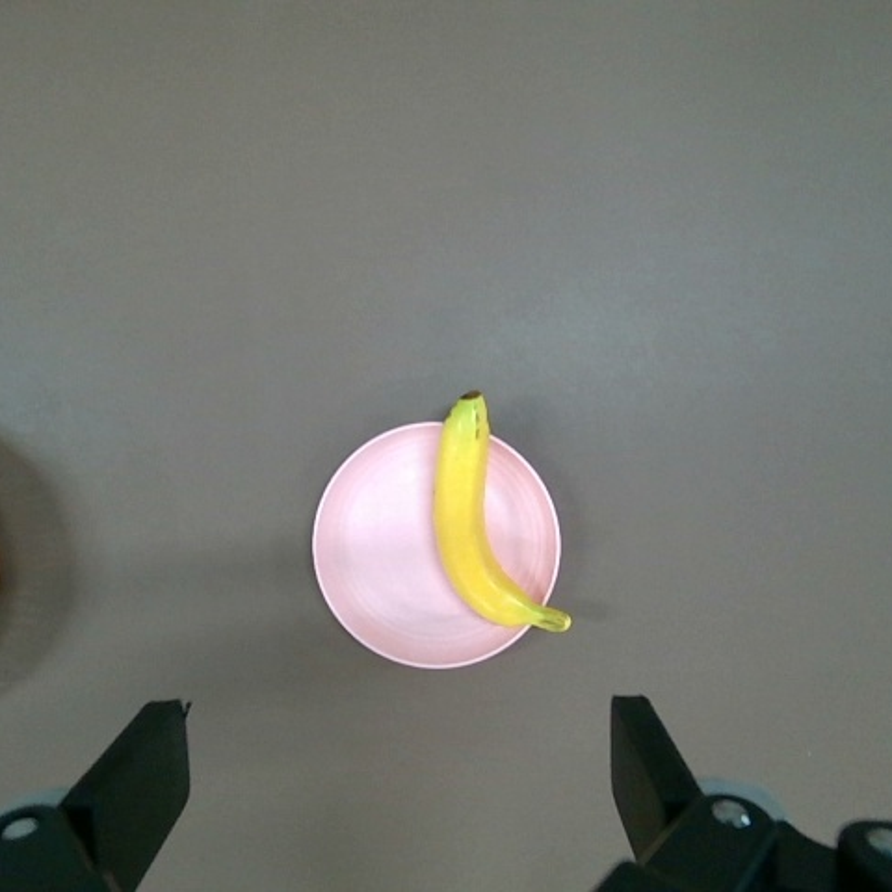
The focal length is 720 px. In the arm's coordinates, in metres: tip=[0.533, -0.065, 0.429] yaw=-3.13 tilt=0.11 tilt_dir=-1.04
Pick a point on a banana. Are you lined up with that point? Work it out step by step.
Banana: pixel (480, 521)
Where the gripper would land: (456, 514)
Offset right in the image ≈ 0.018 m
Offset up in the image ≈ -0.007 m
Image right, in the arm's axes = (cos(yaw), sin(yaw)) = (cos(-3.13), sin(-3.13)) = (-1.000, -0.012)
Image up, in the arm's axes = (-sin(yaw), cos(yaw)) = (0.012, -1.000)
Move = offset right × image right + offset up × image up = 0.018 × (-1.000, -0.012) + (-0.007) × (0.012, -1.000) = (-0.018, 0.007) m
Target = tip + move = (0.533, -0.065) + (-0.018, 0.007) = (0.515, -0.058) m
Length of the move = √((-0.018)² + 0.007²) = 0.019 m
Lined up (within 0.02 m)? 0.019 < 0.02, so yes
